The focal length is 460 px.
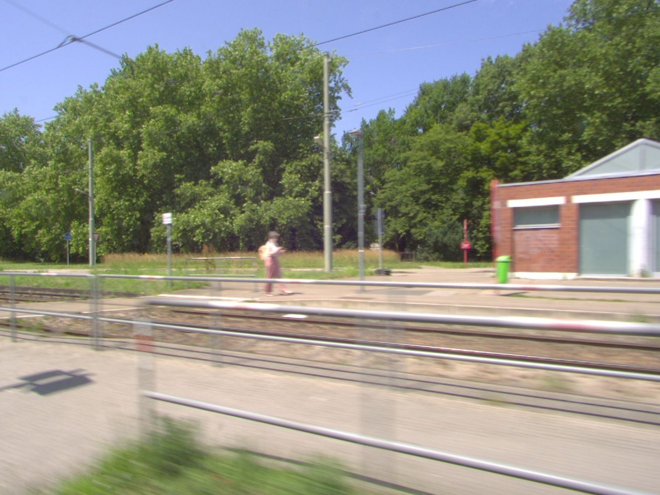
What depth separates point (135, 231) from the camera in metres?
43.7

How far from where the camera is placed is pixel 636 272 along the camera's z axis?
15.7 meters

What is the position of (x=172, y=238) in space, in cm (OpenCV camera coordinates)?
(-1423, -83, 4017)

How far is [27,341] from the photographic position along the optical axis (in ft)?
21.2

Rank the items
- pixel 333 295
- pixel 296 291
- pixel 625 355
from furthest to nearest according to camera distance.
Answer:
pixel 296 291 > pixel 333 295 > pixel 625 355

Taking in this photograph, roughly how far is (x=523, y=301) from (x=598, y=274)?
22.9 feet

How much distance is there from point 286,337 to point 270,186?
3942cm

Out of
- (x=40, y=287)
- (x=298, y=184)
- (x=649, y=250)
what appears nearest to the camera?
(x=649, y=250)

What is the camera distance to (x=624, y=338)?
7970 millimetres

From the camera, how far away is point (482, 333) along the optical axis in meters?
7.63

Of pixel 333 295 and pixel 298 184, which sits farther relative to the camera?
pixel 298 184

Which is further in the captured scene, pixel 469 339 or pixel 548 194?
pixel 548 194

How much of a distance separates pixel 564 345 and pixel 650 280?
10.2 m

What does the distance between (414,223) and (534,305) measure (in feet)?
117

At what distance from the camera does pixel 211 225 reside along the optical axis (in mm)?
40484

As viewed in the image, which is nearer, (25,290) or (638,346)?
(638,346)

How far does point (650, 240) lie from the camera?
51.0 feet

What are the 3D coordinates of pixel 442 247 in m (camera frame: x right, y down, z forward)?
(9.44, -0.02, 40.12)

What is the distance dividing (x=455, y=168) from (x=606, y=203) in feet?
94.8

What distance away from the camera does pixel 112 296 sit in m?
13.7

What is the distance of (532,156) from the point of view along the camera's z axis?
38.5m

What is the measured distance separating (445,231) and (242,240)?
59.0ft

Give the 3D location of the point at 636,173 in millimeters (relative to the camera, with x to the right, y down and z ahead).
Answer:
(9799, -2274, 15817)
